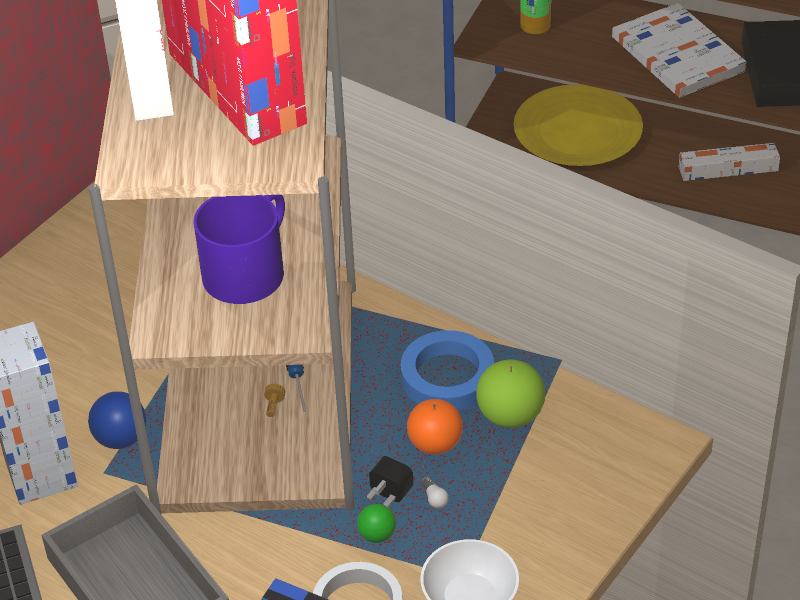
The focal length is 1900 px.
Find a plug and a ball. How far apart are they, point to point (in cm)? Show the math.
Plug: at (390, 480), depth ≈ 211.6 cm
Ball: at (376, 523), depth ≈ 206.9 cm
Difference in the image plane ≈ 4.5 cm
Depth difference = 211.6 − 206.9 = 4.7 cm
Distance = √(difference in the image plane² + depth difference²) = √(4.5² + 4.7²) = 6.5 cm
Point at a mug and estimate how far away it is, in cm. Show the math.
Location: (241, 263)
Edge pixels: (198, 251), (280, 248)
Size in the image = √((280 − 198)² + (251 − 248)²) = 82 px
Physical size ≈ 8.6 cm
Distance = focal length × physical size / size in the image = 1900 × 8.6 / 82 = 199.3 cm
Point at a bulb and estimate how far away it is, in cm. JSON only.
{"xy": [434, 493], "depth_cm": 211.7}
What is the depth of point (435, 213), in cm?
250.7
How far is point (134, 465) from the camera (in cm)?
219.1
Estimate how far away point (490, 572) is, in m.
2.05
